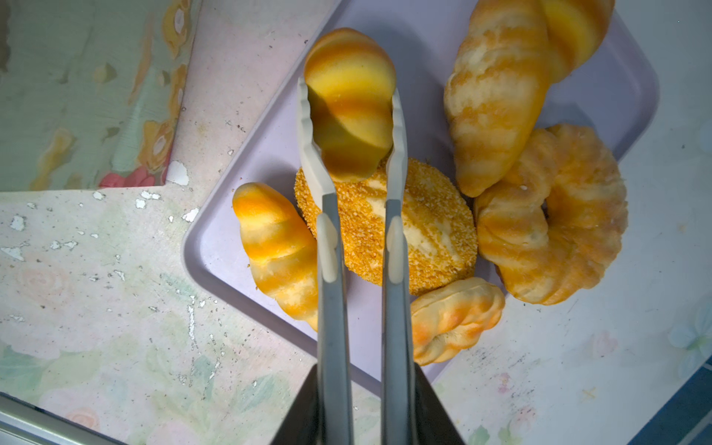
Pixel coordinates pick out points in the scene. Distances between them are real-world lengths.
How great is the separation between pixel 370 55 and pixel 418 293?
16.0 centimetres

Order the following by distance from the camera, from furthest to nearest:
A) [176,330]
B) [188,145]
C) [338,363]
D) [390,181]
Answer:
[176,330] → [188,145] → [390,181] → [338,363]

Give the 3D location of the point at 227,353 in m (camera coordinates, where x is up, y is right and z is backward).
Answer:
(-0.109, -0.132, -0.244)

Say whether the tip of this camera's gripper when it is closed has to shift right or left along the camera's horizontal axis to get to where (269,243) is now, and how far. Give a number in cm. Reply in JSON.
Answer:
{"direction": "left", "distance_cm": 6.5}

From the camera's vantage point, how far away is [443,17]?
202 millimetres

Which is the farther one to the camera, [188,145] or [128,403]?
[128,403]

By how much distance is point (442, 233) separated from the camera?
17.6 cm

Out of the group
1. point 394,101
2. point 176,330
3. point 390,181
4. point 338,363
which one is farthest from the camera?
point 176,330

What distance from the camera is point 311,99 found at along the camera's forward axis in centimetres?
13.8

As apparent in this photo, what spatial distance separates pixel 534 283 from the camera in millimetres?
207

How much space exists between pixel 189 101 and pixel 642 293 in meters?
0.500

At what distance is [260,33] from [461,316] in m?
0.249

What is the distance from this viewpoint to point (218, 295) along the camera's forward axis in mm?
220

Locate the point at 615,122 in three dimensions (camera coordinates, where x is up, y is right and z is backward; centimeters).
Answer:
(10.0, 24.2, -24.0)

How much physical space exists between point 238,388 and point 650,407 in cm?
53.2

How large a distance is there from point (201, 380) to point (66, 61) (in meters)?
0.249

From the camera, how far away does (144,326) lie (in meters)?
0.228

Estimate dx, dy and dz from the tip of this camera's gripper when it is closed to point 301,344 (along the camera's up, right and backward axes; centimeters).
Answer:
(-4.9, -5.7, -14.6)

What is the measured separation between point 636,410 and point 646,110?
14.29 inches

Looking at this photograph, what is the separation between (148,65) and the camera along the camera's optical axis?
150 mm

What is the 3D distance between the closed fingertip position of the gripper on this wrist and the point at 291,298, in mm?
112

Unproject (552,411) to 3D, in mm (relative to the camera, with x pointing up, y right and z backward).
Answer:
(-211, 240, -316)

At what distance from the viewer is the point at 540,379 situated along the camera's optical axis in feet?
0.989

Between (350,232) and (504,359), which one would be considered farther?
(504,359)

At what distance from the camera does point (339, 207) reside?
0.577ft

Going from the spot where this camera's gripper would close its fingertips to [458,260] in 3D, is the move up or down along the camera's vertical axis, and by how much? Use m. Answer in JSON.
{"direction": "up", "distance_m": 0.031}

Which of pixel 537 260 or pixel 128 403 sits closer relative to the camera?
pixel 537 260
